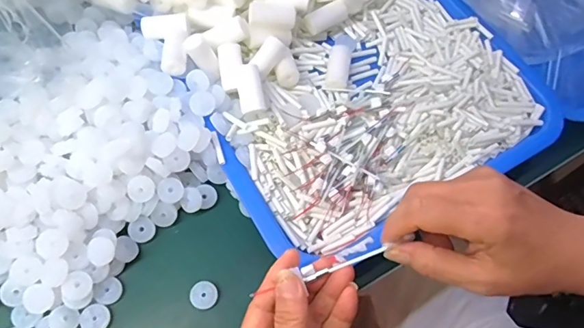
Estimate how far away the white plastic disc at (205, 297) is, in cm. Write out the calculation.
Edge pixels: (189, 295), (218, 295)
True span ≈ 2.3 cm
Apparent span = 218 - 189 = 29 px
Focal length ≈ 450 px
Depth = focal length · true span / apparent span = 450 · 2.3 / 29 = 35.7 cm
